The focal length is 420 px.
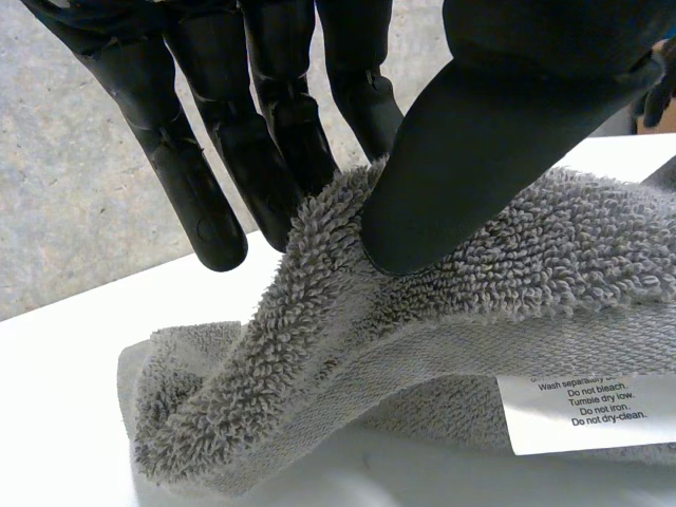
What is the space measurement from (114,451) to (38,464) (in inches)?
2.37

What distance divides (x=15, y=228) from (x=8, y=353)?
0.535ft

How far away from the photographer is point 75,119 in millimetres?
535

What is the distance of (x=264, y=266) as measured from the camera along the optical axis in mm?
559

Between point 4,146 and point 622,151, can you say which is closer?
point 4,146

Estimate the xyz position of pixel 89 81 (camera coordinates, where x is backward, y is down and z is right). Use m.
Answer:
(-0.534, -0.228, -0.325)

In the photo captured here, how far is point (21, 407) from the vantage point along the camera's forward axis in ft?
1.232

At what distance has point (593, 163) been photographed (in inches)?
25.14

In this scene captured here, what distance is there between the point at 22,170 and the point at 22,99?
8.6 cm

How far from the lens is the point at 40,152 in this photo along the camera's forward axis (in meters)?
0.523

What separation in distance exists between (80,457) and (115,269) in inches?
13.22

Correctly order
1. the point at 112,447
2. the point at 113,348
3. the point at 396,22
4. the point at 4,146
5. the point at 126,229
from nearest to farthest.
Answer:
the point at 112,447
the point at 113,348
the point at 4,146
the point at 126,229
the point at 396,22

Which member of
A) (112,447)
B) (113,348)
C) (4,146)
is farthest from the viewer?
(4,146)

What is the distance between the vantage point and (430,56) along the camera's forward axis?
2.652 feet

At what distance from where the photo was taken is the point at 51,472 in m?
0.303

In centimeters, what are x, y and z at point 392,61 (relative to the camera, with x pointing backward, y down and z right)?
(-76.6, -36.3, 9.9)

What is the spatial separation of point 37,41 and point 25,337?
0.358 metres

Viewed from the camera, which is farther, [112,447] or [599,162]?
[599,162]

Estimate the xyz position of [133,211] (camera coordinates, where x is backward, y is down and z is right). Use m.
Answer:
(-0.591, -0.065, -0.294)

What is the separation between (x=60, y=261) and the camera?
55.7 centimetres

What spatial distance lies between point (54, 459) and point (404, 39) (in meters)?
0.799

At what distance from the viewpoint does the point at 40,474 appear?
303 mm
